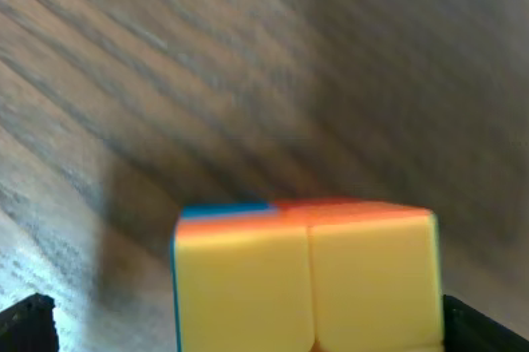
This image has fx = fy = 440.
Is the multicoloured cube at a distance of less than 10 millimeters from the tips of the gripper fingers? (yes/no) no
